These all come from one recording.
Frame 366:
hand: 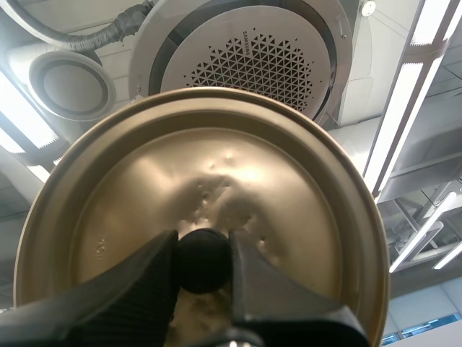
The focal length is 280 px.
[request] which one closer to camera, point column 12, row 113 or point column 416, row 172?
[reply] point column 12, row 113
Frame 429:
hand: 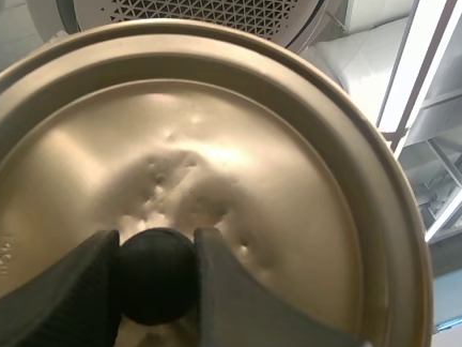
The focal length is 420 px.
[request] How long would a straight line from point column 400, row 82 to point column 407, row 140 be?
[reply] ~0.96 metres
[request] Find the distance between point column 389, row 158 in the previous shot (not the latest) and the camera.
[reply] ~1.88 metres
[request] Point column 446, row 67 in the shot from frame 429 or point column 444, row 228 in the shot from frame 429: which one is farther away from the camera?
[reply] point column 444, row 228 in the shot from frame 429
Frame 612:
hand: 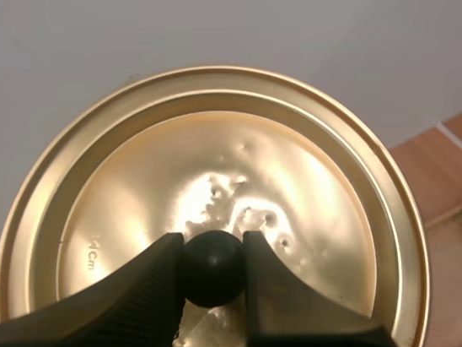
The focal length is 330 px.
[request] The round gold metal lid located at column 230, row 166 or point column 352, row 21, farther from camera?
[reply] point column 352, row 21
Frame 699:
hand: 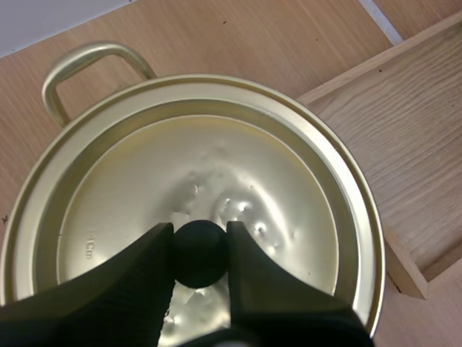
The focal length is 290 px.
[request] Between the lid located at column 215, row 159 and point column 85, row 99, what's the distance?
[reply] ~0.14 metres
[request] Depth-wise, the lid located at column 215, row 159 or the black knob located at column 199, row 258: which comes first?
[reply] the black knob
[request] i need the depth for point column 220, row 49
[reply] ~0.24 metres
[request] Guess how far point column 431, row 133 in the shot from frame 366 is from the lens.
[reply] ~2.10 metres
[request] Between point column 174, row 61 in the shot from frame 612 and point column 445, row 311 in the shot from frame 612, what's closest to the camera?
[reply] point column 174, row 61 in the shot from frame 612
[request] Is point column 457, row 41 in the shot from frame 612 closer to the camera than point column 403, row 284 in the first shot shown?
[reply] yes
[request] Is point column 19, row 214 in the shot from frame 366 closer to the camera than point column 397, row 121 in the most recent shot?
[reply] no
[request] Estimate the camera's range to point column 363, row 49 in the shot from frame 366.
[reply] ~1.30 metres
